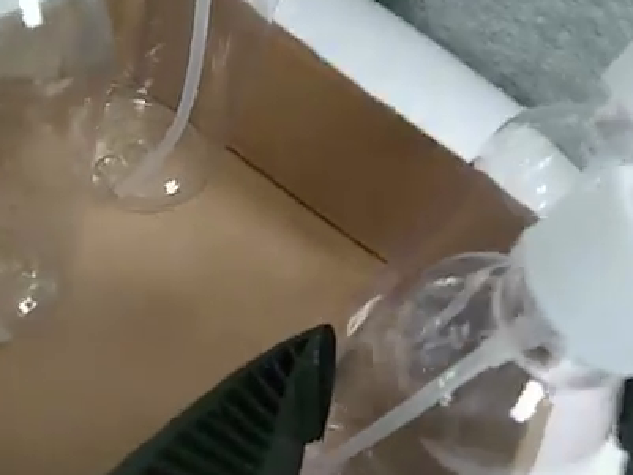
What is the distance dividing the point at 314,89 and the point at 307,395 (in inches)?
4.89

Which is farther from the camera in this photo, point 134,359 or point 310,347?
point 134,359

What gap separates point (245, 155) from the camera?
24.8 cm

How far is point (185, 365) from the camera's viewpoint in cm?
20.1

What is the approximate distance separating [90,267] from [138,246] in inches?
0.59

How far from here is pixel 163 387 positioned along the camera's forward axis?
0.20 m

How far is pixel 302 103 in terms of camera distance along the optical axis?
22.5cm

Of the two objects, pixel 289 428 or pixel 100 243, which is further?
pixel 100 243

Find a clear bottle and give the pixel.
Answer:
(444,338)

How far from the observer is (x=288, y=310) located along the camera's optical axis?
0.731 ft

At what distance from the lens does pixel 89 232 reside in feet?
0.70

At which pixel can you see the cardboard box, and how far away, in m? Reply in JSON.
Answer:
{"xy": [343, 179], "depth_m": 0.236}

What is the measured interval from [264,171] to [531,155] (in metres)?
0.13

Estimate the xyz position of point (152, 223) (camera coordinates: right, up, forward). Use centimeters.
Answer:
(-5.0, 0.4, 22.3)

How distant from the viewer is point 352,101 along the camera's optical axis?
21.8 centimetres

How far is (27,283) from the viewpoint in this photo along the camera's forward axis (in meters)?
0.19

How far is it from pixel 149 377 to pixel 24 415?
0.100 feet

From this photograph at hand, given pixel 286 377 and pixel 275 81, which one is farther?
pixel 275 81

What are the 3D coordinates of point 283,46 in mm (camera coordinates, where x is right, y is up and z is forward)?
(-10, 57, 214)
